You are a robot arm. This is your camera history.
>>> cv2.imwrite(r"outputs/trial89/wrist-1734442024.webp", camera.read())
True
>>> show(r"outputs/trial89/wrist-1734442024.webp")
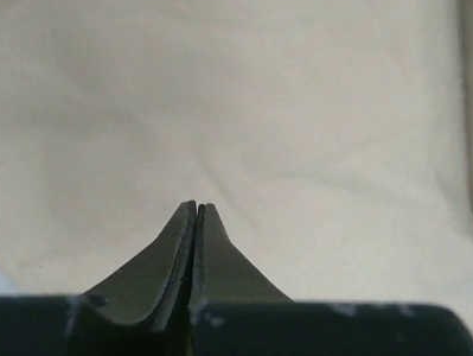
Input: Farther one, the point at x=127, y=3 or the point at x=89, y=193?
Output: The point at x=89, y=193
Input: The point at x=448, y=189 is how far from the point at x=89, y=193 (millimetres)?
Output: 195 millimetres
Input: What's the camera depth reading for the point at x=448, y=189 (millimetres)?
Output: 266 millimetres
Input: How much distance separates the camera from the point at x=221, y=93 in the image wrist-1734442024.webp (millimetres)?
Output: 185 millimetres
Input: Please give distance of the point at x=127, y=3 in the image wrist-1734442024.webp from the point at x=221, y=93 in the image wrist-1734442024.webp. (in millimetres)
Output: 51 millimetres
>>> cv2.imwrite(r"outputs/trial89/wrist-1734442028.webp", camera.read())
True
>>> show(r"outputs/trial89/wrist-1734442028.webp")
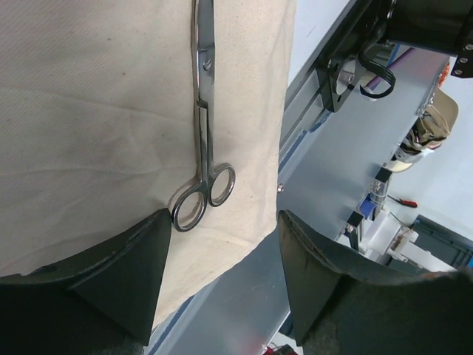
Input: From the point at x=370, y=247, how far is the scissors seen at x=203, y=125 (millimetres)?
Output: 860 millimetres
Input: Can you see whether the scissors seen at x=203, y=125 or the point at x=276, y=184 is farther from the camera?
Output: The point at x=276, y=184
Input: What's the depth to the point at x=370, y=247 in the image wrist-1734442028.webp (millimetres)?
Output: 857 millimetres
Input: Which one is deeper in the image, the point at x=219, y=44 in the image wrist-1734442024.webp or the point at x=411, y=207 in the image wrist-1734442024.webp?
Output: The point at x=411, y=207 in the image wrist-1734442024.webp
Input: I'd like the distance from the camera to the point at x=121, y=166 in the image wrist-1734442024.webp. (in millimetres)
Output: 189 millimetres
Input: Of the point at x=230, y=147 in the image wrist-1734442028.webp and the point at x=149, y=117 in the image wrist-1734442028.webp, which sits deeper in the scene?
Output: The point at x=230, y=147 in the image wrist-1734442028.webp
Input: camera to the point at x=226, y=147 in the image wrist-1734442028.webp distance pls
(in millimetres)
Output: 161 millimetres
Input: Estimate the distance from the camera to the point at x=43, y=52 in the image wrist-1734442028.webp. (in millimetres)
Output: 77 millimetres
